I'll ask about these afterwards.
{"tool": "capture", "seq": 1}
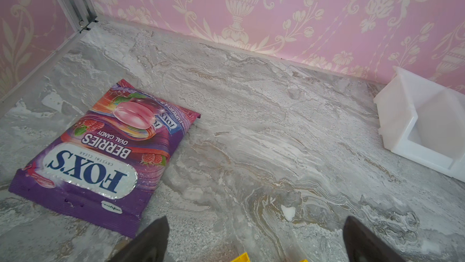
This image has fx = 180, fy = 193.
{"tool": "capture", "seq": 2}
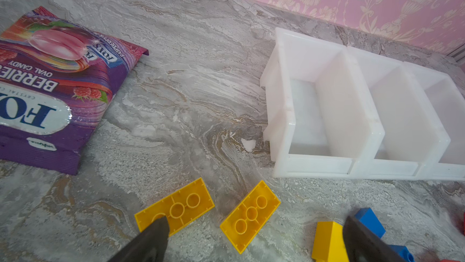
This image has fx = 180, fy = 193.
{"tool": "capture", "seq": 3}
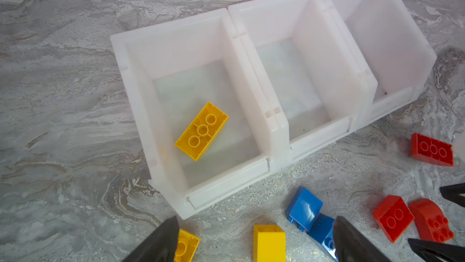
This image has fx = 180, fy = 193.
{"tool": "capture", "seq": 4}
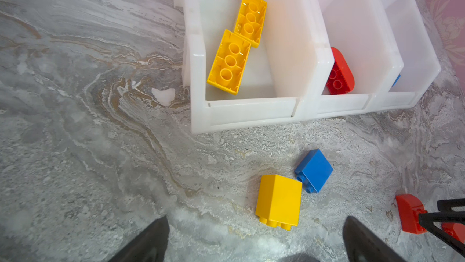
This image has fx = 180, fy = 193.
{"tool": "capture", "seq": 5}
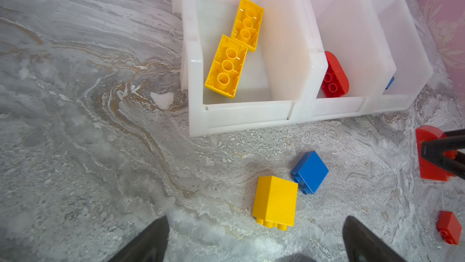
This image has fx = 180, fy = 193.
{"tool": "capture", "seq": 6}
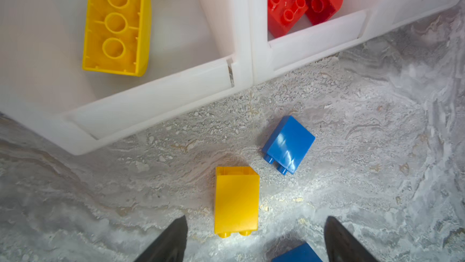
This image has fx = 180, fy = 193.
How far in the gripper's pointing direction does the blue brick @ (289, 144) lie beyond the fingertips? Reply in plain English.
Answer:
73 millimeters more.
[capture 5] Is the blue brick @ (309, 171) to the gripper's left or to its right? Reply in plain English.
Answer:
Pretty sure it's right.
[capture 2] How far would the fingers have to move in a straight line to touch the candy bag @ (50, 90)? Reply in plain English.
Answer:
roughly 233 millimeters
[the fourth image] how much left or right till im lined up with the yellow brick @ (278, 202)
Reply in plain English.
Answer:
Probably 23 millimeters to the right.
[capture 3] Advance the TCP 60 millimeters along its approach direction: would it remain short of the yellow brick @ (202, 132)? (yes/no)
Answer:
Yes.
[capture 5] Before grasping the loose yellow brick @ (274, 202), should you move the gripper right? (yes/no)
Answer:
Yes.
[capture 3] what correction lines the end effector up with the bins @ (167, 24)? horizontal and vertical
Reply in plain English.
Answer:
Jog 89 millimeters to the left and 89 millimeters up.
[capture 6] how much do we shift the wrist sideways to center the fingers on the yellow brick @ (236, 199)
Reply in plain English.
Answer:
Maybe 13 millimeters to the left.
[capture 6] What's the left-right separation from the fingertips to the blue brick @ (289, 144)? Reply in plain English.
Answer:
I'd say 31 millimeters to the right.
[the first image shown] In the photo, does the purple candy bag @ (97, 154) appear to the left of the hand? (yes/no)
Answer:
Yes.
